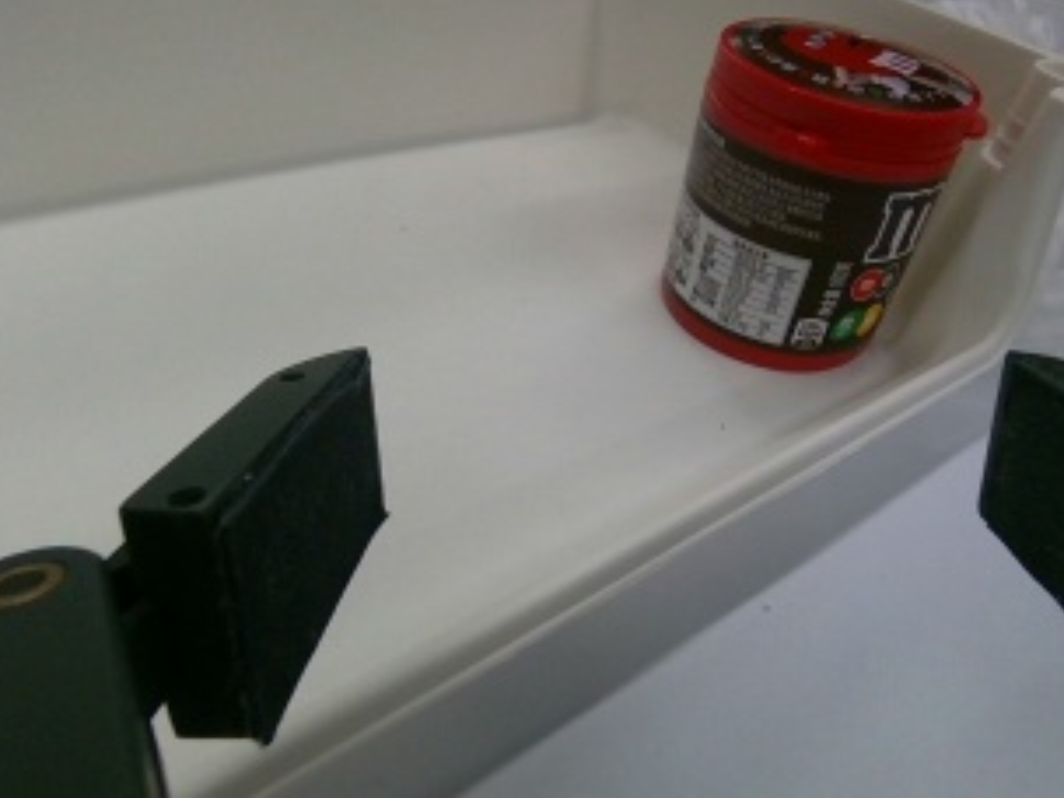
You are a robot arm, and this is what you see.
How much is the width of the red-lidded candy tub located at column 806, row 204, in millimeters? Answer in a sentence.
The width of the red-lidded candy tub located at column 806, row 204 is 60mm.
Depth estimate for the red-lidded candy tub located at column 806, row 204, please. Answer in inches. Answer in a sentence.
The red-lidded candy tub located at column 806, row 204 appears at a camera distance of 7.0in.
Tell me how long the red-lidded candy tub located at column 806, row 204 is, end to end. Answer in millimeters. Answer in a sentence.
At its longest, the red-lidded candy tub located at column 806, row 204 measures roughly 86mm.
